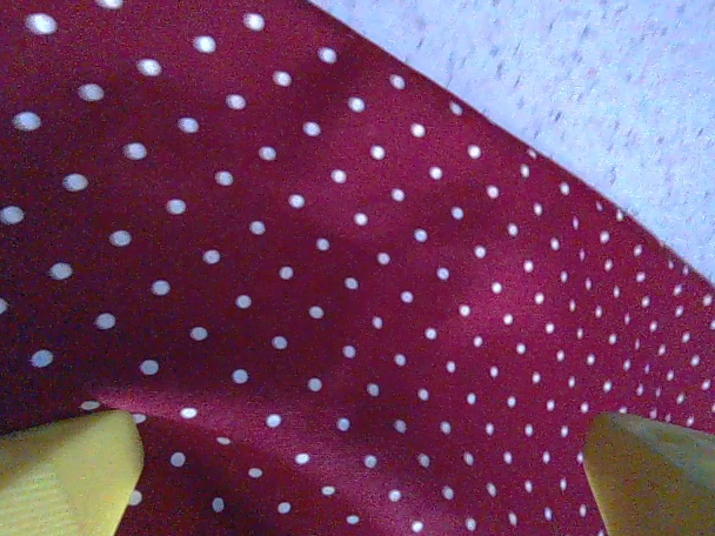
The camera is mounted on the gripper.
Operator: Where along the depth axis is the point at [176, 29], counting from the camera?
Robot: Around 9cm.
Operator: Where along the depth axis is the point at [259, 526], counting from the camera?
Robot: Around 11cm.
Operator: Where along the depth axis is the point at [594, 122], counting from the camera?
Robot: Around 17cm.
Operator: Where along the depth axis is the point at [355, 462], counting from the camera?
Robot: Around 12cm.
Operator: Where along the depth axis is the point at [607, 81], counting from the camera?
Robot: Around 17cm.
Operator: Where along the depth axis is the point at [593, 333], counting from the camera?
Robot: Around 17cm.
